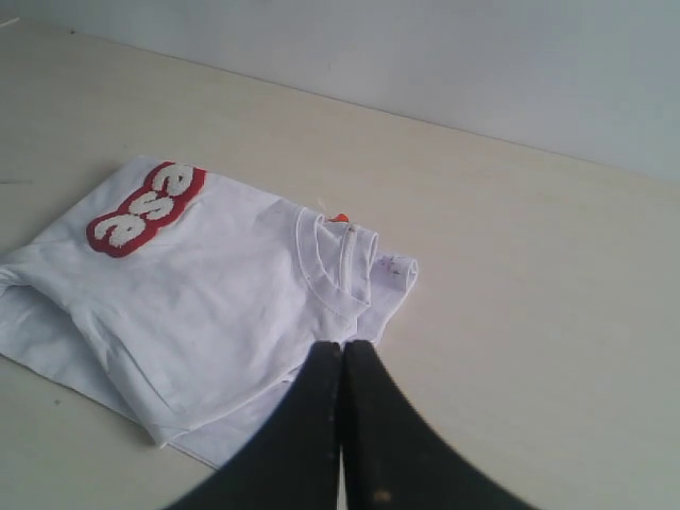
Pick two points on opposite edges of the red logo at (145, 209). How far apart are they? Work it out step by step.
True span: about 12.2 cm
Opposite edges: (97, 250), (196, 167)
Span in pixels = sqrt((196 - 97)^2 + (250 - 167)^2) = 129 px
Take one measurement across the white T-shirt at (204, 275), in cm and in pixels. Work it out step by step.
True span: about 22.8 cm
Opposite edges: (124, 414), (254, 189)
Span in pixels = sqrt((254 - 124)^2 + (414 - 189)^2) = 260 px
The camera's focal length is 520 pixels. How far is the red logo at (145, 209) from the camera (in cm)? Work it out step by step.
Depth = focal length * true span / span in pixels = 520 * 12.2 / 129 = 49.2 cm
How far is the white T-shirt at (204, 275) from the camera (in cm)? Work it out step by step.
Depth = focal length * true span / span in pixels = 520 * 22.8 / 260 = 45.6 cm
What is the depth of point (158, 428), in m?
0.358
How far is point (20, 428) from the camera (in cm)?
36.9
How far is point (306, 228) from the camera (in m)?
0.470
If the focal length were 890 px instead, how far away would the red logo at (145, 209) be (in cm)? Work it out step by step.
Depth = focal length * true span / span in pixels = 890 * 12.2 / 129 = 84.2 cm
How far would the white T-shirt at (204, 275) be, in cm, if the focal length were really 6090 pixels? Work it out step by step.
Depth = focal length * true span / span in pixels = 6090 * 22.8 / 260 = 534.0 cm
